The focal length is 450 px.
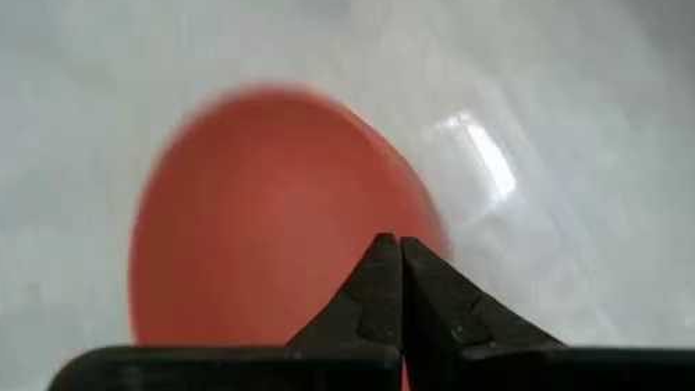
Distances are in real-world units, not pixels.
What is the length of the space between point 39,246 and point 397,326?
0.276 metres

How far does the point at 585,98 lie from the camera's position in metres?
0.232

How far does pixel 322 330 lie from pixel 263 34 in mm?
229

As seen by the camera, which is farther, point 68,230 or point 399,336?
point 68,230

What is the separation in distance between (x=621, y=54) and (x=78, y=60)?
31.0 cm

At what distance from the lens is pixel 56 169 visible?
0.267m

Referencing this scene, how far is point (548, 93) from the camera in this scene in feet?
0.768

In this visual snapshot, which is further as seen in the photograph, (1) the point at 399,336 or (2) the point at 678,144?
(2) the point at 678,144

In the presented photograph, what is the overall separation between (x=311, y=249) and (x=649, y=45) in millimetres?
207

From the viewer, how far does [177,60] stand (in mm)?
260

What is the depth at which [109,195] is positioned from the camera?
26.2cm

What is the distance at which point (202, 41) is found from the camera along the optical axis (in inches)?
10.22

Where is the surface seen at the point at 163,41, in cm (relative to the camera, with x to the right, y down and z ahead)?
(-10.8, -9.1, 26.2)

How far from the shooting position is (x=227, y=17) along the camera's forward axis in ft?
0.852

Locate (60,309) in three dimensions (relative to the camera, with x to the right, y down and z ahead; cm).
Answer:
(-16.7, 6.6, 26.4)

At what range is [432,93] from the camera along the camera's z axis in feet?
0.798

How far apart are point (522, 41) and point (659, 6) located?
0.241ft

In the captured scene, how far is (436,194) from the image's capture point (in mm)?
238

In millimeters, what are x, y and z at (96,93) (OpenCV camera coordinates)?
(-149, -61, 265)

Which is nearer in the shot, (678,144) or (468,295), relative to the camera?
(468,295)
